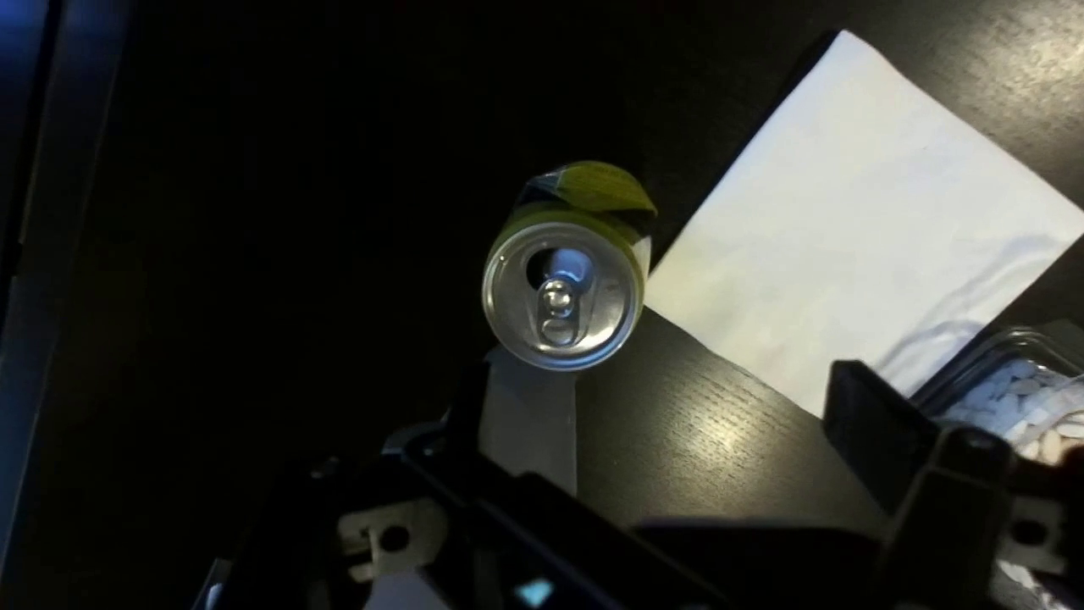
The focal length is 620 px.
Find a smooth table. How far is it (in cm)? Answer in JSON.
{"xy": [720, 441], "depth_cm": 38.8}
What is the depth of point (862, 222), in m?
0.32
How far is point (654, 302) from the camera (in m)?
0.36
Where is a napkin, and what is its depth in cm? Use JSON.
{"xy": [847, 224], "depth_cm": 32.6}
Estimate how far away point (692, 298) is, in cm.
35.4
